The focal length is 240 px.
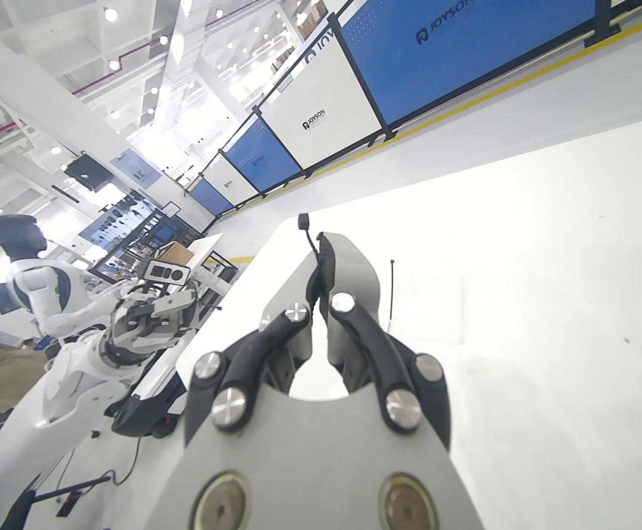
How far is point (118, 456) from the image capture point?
1.851 m

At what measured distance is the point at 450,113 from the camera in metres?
1.919

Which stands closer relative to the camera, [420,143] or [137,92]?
[420,143]

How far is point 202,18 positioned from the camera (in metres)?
4.020

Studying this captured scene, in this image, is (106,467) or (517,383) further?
(106,467)

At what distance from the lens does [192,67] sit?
4576 mm

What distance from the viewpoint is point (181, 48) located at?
13.925 feet

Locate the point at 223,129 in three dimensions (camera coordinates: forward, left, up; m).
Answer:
(5.023, 2.283, 2.757)

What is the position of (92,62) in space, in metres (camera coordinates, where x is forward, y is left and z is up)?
(4.085, 4.342, 3.515)

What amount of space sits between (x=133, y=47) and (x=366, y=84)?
506.9cm

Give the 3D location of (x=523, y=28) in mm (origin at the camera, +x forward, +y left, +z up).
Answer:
(1492, -1308, 1482)

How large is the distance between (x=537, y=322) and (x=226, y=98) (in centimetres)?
617.7

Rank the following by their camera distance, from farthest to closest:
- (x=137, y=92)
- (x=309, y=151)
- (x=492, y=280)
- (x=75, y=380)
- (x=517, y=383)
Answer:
(x=137, y=92), (x=309, y=151), (x=75, y=380), (x=492, y=280), (x=517, y=383)

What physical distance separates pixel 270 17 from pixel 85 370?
6491 millimetres

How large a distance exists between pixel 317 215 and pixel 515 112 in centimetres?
164.0

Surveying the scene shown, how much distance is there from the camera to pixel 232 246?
3.273 metres

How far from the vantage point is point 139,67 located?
14.269 ft

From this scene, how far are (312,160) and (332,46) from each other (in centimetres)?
122.2

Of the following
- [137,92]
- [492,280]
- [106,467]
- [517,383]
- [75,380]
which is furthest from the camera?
[137,92]

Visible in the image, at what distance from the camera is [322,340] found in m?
0.370

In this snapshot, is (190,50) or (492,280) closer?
(492,280)

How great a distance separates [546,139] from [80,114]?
638.4cm

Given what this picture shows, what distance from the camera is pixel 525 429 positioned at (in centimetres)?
18.0
